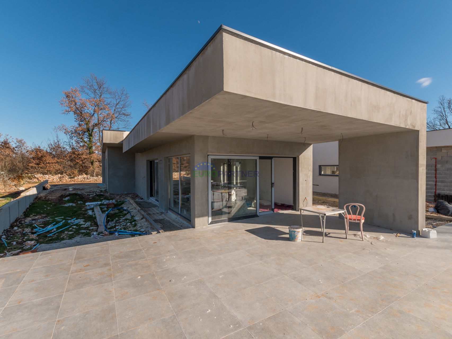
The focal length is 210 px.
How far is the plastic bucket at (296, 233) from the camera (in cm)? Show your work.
Edge pixels: (295, 225), (295, 241)
True size ≈ 33.6 cm
Apparent size = 241 - 225 = 16 px
Depth = focal length · true size / apparent size = 210 · 33.6 / 16 = 441.0 cm
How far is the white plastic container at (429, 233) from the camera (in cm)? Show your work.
Edge pixels: (421, 232), (436, 234)
True size ≈ 34.9 cm
Apparent size = √((436 - 421)² + (234 - 232)²) = 15 px
Depth = focal length · true size / apparent size = 210 · 34.9 / 15 = 488.6 cm
